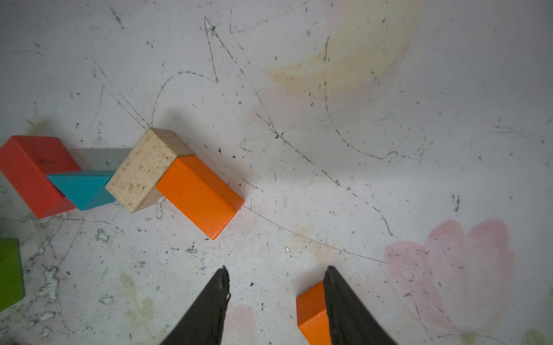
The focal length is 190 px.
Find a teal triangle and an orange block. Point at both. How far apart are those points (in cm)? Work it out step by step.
Teal triangle: at (81, 185), depth ≈ 15.3 cm
Orange block: at (191, 186), depth ≈ 14.7 cm
Offset across the image ≈ 8.9 cm
Depth offset = 15.3 − 14.7 = 0.6 cm
Total distance = √(offset across the image² + depth offset²) = √(8.9² + 0.6²) = 8.9 cm
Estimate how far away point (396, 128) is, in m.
0.160
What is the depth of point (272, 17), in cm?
15.9
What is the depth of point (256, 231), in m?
0.178
